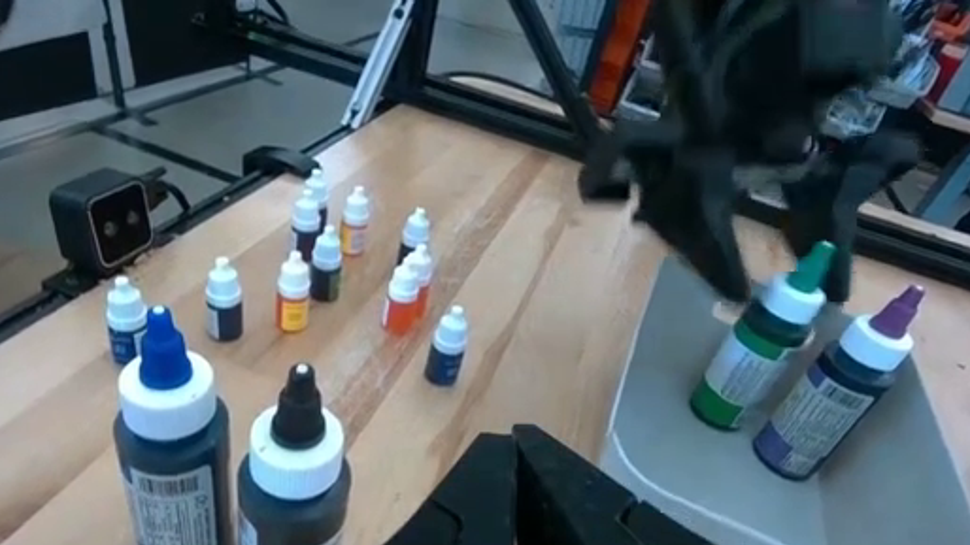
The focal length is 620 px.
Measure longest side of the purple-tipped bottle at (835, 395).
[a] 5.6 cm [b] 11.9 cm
b
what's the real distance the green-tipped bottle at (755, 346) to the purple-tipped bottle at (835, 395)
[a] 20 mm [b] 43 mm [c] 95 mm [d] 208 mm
b
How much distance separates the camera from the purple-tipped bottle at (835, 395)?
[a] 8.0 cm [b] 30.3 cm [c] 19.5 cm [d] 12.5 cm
b
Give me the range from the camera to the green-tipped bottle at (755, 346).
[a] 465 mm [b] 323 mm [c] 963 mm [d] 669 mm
b
